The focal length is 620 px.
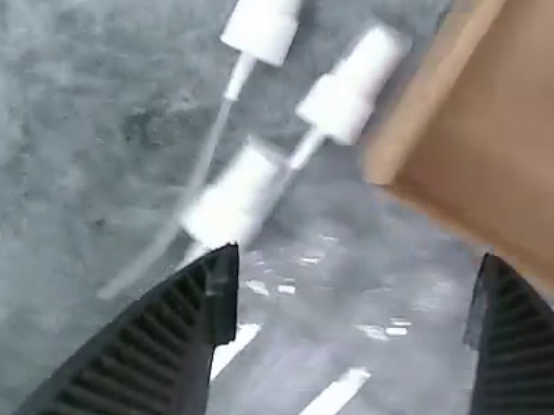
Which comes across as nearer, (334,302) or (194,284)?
(194,284)

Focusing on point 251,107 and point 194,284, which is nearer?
point 194,284

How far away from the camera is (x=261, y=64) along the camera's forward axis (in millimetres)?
220

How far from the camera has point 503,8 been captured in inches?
8.58

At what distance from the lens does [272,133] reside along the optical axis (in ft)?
0.754

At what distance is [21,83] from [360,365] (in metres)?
0.168

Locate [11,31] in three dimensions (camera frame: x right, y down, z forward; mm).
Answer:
(-96, -64, 228)

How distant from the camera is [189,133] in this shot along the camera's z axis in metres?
0.229

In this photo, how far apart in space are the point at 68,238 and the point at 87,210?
14 millimetres

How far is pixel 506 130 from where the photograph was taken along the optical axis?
230 mm

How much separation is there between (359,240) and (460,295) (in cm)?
4.5

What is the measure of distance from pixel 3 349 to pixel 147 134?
0.108 meters

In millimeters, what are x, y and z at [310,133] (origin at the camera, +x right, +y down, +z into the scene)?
(13, -27, 229)

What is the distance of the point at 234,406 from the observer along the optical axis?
10.24 inches

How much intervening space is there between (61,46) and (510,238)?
0.184 metres

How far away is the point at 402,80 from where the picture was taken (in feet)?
0.726

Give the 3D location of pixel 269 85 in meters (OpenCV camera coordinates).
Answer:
(-0.003, -0.044, 0.223)

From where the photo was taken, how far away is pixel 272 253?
242 mm

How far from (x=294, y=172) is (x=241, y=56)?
1.84 inches

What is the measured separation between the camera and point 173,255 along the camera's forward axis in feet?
0.805
